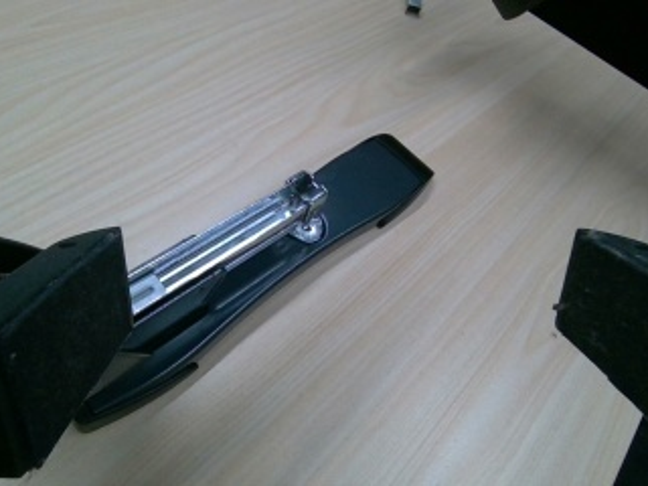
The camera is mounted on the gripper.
[request] depth from camera for point (568,325)
[reply] Approx. 93 mm.
[request] What's the z-distance of point (304,361) from the camera?
[reply] Approx. 212 mm.
[request] Point (25,185) and point (1,49): which is further from the camera?
[reply] Point (1,49).
[request] Distance of point (420,361) from camera < 500 mm?
[reply] Yes.
[request] Point (420,361) is how far from point (568,325)?
[reply] Approx. 140 mm.
